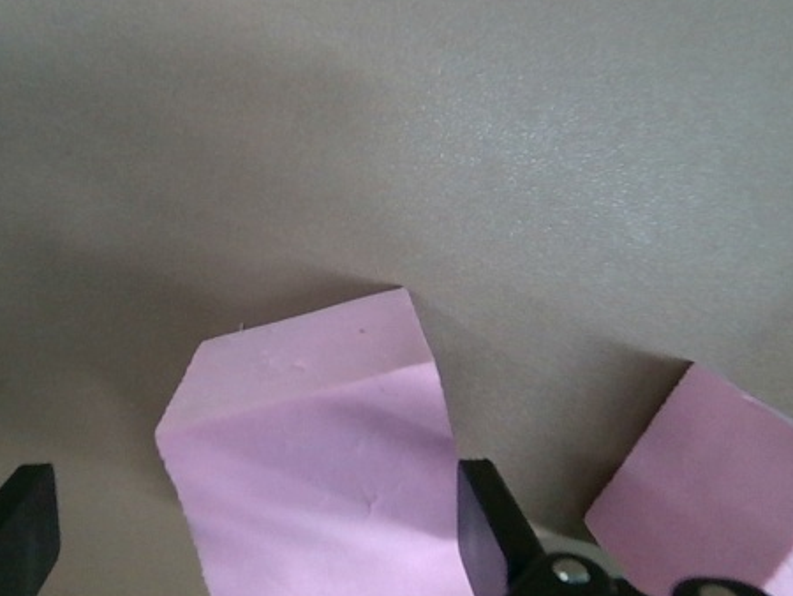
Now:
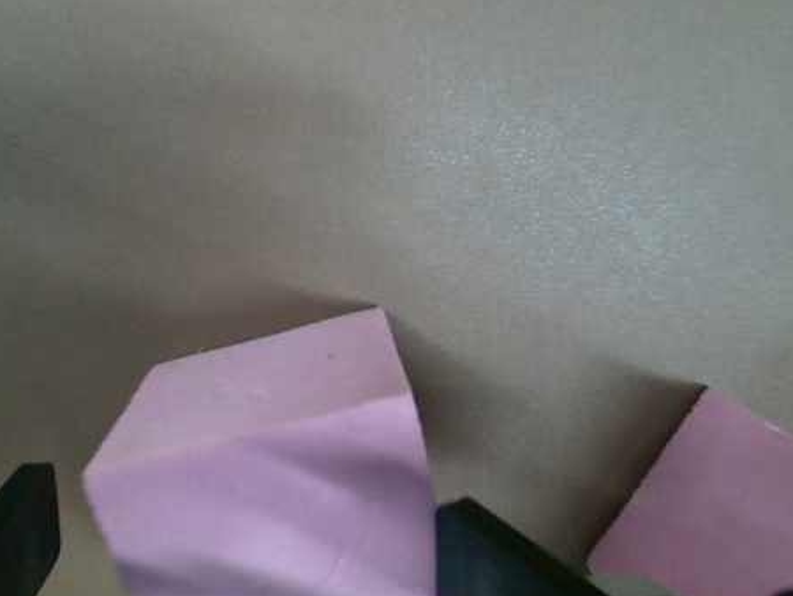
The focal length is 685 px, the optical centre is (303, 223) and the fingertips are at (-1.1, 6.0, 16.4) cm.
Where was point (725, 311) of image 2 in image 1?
[709, 294]
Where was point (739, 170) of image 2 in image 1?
[722, 166]
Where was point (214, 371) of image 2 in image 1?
[257, 345]
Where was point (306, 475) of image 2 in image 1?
[344, 433]
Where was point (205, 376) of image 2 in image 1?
[250, 350]
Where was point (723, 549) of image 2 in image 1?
[703, 505]
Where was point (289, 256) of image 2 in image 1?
[316, 244]
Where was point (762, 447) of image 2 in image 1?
[739, 415]
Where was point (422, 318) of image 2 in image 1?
[434, 302]
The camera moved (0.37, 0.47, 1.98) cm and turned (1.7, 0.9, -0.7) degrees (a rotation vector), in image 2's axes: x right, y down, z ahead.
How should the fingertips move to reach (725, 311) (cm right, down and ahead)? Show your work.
Match in image 1: (709, 294)
Lens distortion: small
With the camera's turn undone = (709, 294) rotated by (-1.7, -0.9, 0.7) degrees = (695, 319)
Disparity in x = 695 - 725 = -30 px
Pixels from centre = 695 - 303 = 392 px
Depth = (focal length * move right - pixels from centre * move ahead) / disparity = (685 * 0.37 - 392 * 1.98) / (-30) = (253.45 - 776.16) / (-30) = -522.71 / (-30) = 17.4 cm
Right of the camera = (x - centre x) * depth / focal length = (725 - 303) * 17.4 / 685 = 10.7 cm
Down from the camera = (y - centre y) * depth / focal length = (311 - 223) * 17.4 / 685 = 2.2 cm
Offset = (right, down, depth) - fingertips = (10.7, 2.2, 17.4) - (-1.1, 6.0, 16.4) = (11.8, -3.8, 1.0) cm
Between the fingers? no
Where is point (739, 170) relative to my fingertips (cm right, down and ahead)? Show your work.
Match in image 1: (722, 166)
Lens distortion: small
With the camera's turn undone = (722, 166) rotated by (-1.7, -0.9, 0.7) degrees = (707, 192)
Disparity in x = 707 - 739 = -32 px
Pixels from centre = 707 - 303 = 404 px
Depth = (focal length * move right - pixels from centre * move ahead) / disparity = (685 * 0.37 - 404 * 1.98) / (-32) = (253.45 - 799.92) / (-32) = -546.47 / (-32) = 17.1 cm
Right of the camera = (x - centre x) * depth / focal length = (739 - 303) * 17.1 / 685 = 10.9 cm
Down from the camera = (y - centre y) * depth / focal length = (170 - 223) * 17.1 / 685 = -1.3 cm
Offset = (right, down, depth) - fingertips = (10.9, -1.3, 17.1) - (-1.1, 6.0, 16.4) = (12.0, -7.3, 0.7) cm
Between the fingers? no
